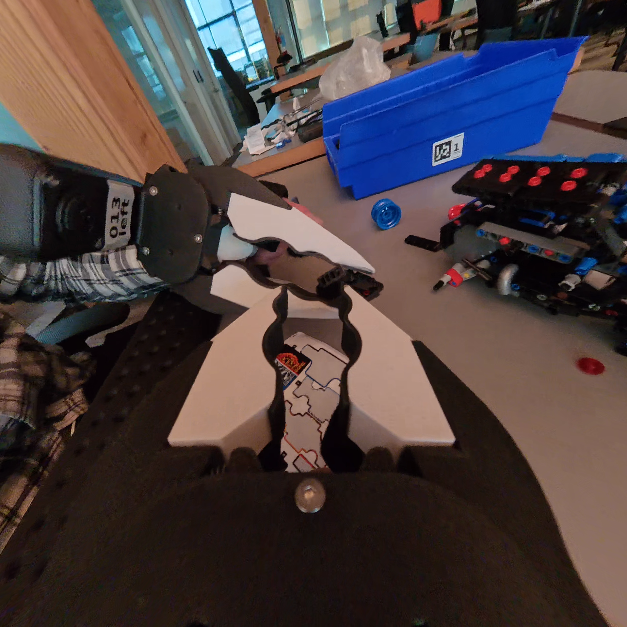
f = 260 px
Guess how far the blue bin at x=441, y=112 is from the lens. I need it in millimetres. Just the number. 325
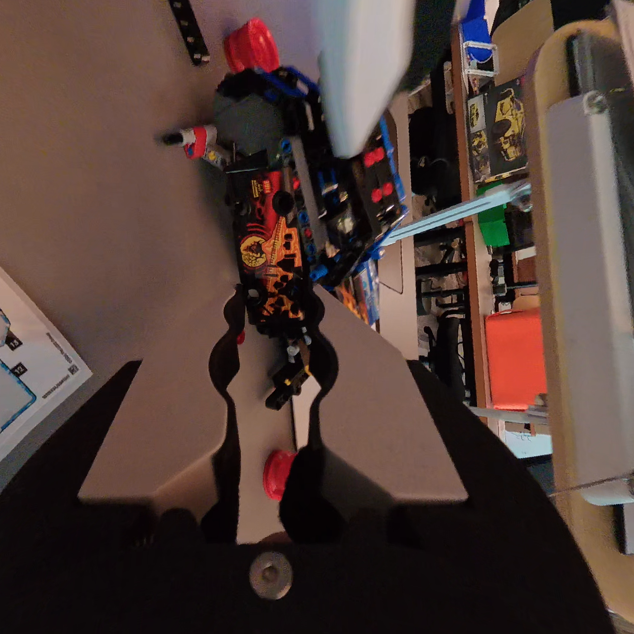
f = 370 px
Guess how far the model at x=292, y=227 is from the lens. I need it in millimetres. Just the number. 132
